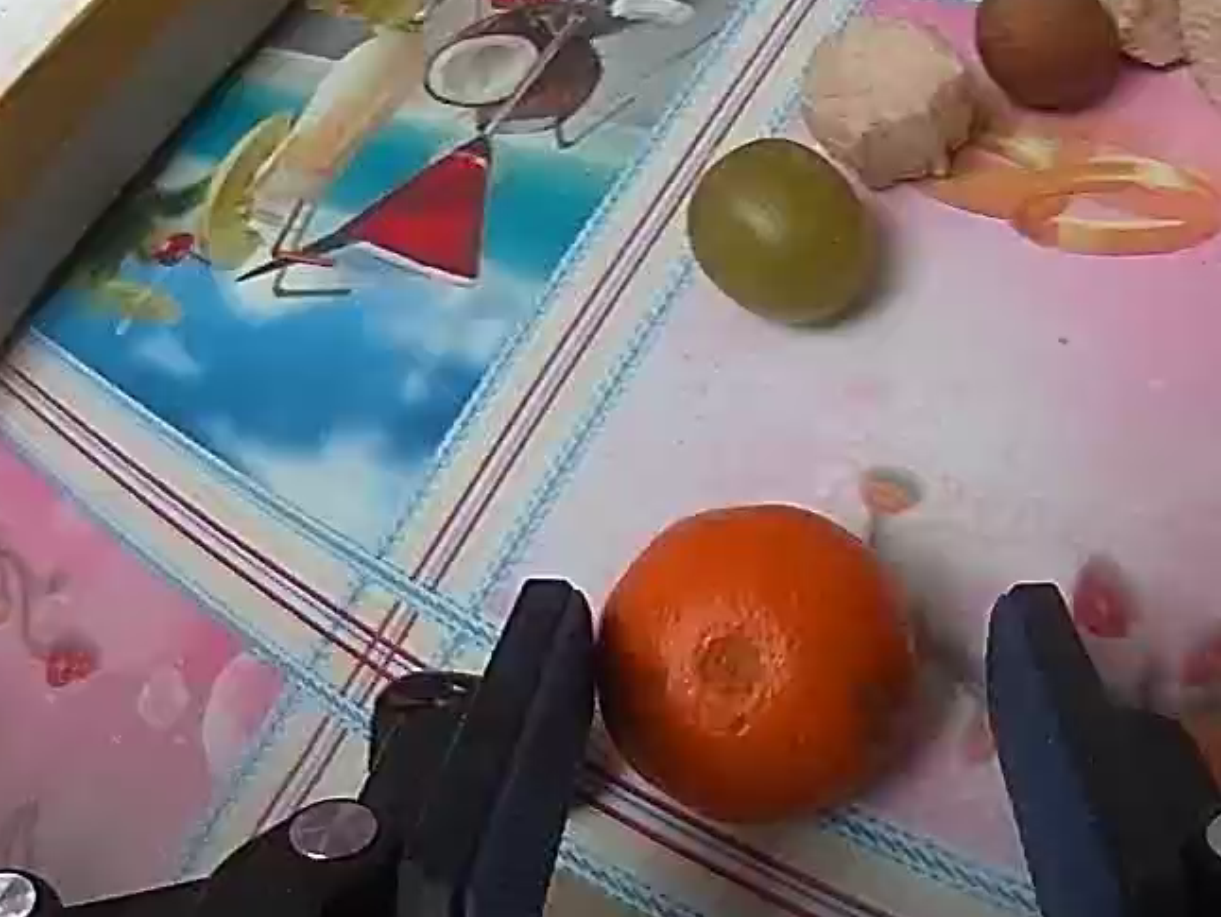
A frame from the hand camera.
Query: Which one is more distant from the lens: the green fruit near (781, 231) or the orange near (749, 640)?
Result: the green fruit
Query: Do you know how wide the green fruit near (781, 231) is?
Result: approx. 2.7 centimetres
